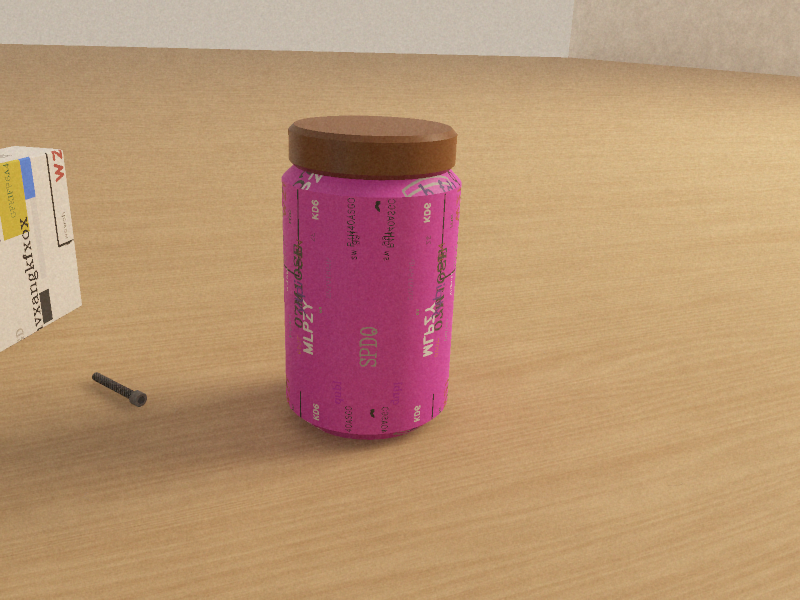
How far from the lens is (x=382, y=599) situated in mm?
208

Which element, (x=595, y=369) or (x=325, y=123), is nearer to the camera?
(x=325, y=123)

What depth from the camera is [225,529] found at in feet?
0.767

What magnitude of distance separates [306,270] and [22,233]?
0.578 feet

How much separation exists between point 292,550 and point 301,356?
0.078m

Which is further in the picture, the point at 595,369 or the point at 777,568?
the point at 595,369

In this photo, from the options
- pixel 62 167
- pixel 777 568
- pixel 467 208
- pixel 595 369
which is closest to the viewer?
pixel 777 568

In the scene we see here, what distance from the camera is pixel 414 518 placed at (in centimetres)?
24.3

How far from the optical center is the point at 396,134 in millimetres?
250

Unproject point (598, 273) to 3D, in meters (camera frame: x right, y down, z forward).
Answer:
(0.136, -0.018, 0.500)

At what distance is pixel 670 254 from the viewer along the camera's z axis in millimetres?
551

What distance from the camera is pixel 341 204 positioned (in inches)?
9.84

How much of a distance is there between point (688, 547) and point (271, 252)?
1.174 feet

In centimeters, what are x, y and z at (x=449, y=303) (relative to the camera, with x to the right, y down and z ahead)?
(1.9, 0.1, 28.4)

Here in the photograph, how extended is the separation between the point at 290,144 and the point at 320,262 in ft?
0.147

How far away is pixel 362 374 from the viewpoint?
0.271 metres

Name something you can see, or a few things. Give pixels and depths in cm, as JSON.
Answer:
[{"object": "jar", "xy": [369, 272], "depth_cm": 25.7}]

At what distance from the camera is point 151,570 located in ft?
0.706
